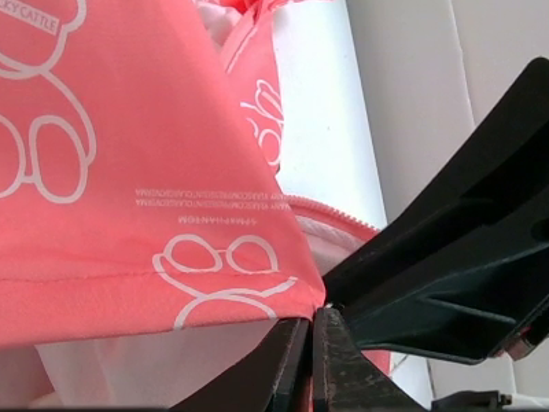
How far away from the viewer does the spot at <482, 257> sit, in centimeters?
~16.3 centimeters
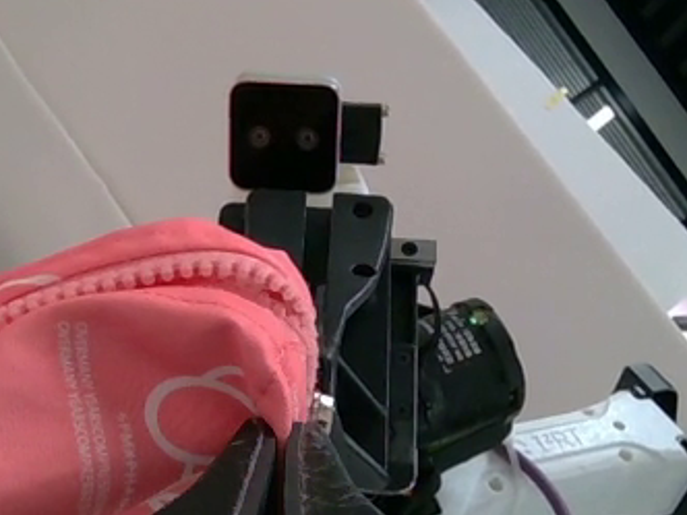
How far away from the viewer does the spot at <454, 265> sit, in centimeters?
~81.4 centimeters
